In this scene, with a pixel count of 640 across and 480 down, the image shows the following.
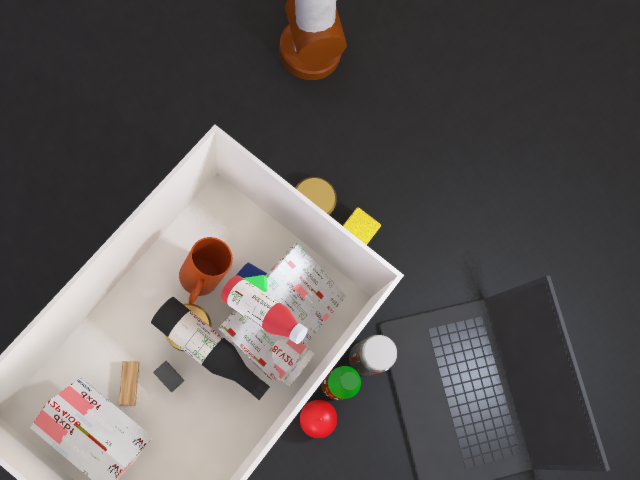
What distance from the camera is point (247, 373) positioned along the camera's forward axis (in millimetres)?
1226

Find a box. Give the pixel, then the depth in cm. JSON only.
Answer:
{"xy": [91, 431], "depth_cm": 115.5}

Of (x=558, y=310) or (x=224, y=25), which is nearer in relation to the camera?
(x=558, y=310)

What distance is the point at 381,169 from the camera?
1.440m

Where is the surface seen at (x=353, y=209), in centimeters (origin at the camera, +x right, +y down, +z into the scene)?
(6.6, -6.0, 141.3)

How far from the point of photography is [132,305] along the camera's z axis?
131.2 centimetres

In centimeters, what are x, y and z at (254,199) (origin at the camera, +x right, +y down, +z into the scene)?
(-12.5, -7.8, 136.6)

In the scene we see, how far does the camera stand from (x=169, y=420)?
1272 mm

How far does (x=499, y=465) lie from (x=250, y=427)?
46.5cm

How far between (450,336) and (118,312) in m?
0.623

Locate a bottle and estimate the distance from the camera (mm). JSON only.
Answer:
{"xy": [262, 309], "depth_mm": 1142}

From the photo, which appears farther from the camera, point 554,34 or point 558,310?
point 554,34

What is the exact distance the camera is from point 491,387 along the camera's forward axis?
135.0cm

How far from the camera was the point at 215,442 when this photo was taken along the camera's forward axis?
4.177ft

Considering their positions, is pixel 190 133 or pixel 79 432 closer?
pixel 79 432

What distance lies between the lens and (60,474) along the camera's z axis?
3.914 feet

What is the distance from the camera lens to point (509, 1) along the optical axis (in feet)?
5.159

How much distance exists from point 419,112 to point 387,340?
0.517m

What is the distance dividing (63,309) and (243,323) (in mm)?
292
